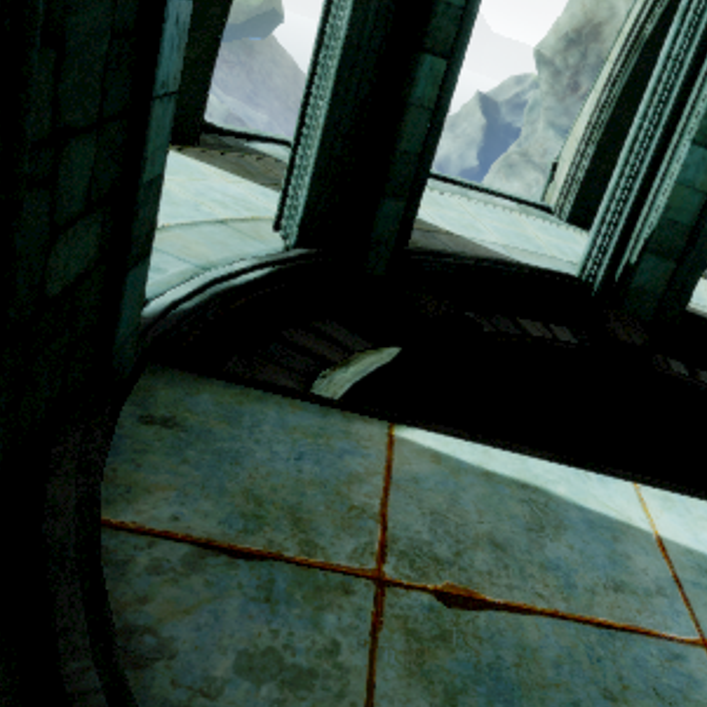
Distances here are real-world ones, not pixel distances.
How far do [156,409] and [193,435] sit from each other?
0.90 ft

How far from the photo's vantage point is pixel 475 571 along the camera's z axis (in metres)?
3.49

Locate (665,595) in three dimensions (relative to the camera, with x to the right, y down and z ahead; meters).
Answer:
(1.61, 1.26, 3.63)

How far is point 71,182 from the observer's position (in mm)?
2895

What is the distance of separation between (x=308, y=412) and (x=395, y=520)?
0.99 metres

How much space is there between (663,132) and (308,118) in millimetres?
3724

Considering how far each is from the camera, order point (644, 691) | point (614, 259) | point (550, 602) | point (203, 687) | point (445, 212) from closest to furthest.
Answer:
1. point (203, 687)
2. point (644, 691)
3. point (550, 602)
4. point (614, 259)
5. point (445, 212)

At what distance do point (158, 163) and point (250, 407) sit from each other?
54.6 inches

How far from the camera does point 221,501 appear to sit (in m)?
3.58

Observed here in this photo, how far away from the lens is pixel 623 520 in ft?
13.7

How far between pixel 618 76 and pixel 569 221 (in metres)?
2.22

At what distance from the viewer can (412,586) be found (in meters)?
3.32

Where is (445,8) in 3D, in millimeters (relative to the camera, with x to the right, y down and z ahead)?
(741, -2680, 5853)

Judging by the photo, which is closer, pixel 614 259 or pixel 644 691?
pixel 644 691

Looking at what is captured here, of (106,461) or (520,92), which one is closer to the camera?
(106,461)

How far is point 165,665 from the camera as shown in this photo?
2730 millimetres

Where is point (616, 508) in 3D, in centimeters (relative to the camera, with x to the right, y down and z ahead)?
(158, 94, 427)

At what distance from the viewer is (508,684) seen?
2.91 m

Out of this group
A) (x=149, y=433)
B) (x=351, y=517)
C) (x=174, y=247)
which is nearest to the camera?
(x=351, y=517)

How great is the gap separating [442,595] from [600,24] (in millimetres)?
51772

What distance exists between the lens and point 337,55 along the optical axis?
5.97m

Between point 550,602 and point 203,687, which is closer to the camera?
point 203,687

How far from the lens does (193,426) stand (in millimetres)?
4070
